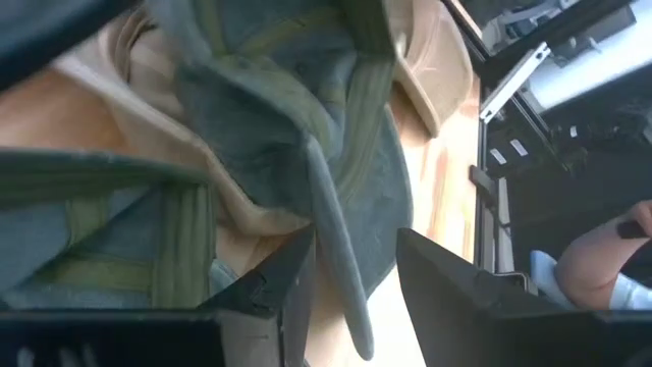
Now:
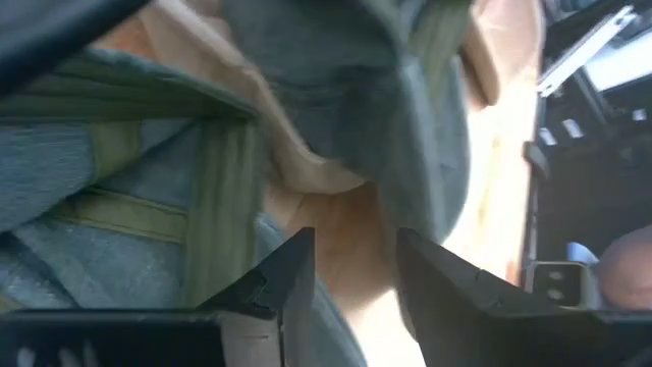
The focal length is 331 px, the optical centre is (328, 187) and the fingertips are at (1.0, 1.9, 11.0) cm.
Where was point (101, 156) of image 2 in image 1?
[76, 224]
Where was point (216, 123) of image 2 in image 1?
[173, 188]
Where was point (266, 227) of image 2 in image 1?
[220, 271]
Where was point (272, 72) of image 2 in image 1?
[215, 146]
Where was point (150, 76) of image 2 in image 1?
[113, 164]
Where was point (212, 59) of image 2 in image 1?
[165, 137]
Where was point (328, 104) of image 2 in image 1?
[261, 169]
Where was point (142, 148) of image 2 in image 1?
[110, 214]
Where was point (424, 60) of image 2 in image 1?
[359, 109]
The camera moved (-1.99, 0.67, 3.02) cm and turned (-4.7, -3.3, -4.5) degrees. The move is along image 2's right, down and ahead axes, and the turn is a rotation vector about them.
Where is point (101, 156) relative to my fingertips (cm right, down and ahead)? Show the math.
In image 1: (76, 224)
Lens distortion: small
With the camera's turn undone = (76, 224) rotated by (4.7, 3.3, 4.5) degrees = (105, 178)
Shift in y = 178 − 156 = 22 px
Pixels from centre = 178 − 187 = -9 px
Depth = (focal length × move down − pixels from centre × move ahead) ÷ shift = (331 × 0.67 − (-9) × 3.02) ÷ 22 = (221.77 − (-27.18)) ÷ 22 = 248.95 ÷ 22 = 11.3 cm
Right of the camera = (x − centre x) × depth ÷ focal length = (101 − 328) × 11.3 ÷ 331 = -7.7 cm
Down from the camera = (y − centre y) × depth ÷ focal length = (156 − 187) × 11.3 ÷ 331 = -1.1 cm
Offset = (right, down, depth) − fingertips = (-7.7, -1.1, 11.3) − (1.0, 1.9, 11.0) = (-8.7, -3.0, 0.3) cm
If I closed now, would that point be between the fingertips? no
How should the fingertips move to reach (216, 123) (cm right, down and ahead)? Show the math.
In image 1: (173, 188)
Lens distortion: small
With the camera's turn undone = (173, 188) rotated by (4.7, 3.3, 4.5) degrees = (196, 150)
Shift in y = 150 − 123 = 27 px
Pixels from centre = 150 − 187 = -37 px
Depth = (focal length × move down − pixels from centre × move ahead) ÷ shift = (331 × 0.67 − (-37) × 3.02) ÷ 27 = (221.77 − (-111.74)) ÷ 27 = 333.51 ÷ 27 = 12.4 cm
Right of the camera = (x − centre x) × depth ÷ focal length = (216 − 328) × 12.4 ÷ 331 = -4.2 cm
Down from the camera = (y − centre y) × depth ÷ focal length = (123 − 187) × 12.4 ÷ 331 = -2.4 cm
Offset = (right, down, depth) − fingertips = (-4.2, -2.4, 12.4) − (1.0, 1.9, 11.0) = (-5.2, -4.3, 1.4) cm
If I closed now, would that point be between the fingertips? no
